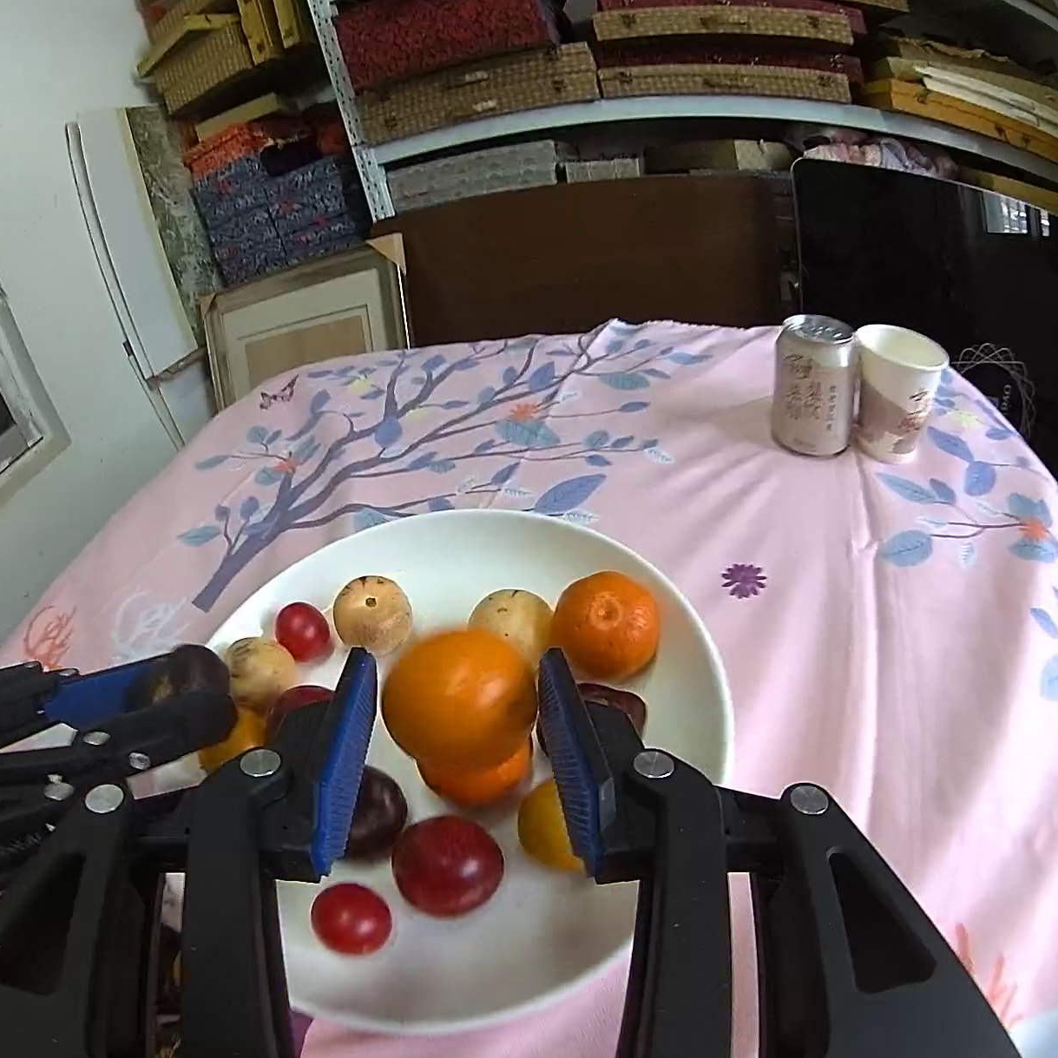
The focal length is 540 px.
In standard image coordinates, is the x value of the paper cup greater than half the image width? yes
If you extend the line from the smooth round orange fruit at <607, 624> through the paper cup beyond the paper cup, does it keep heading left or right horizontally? right
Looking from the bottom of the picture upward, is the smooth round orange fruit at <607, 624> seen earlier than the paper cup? yes
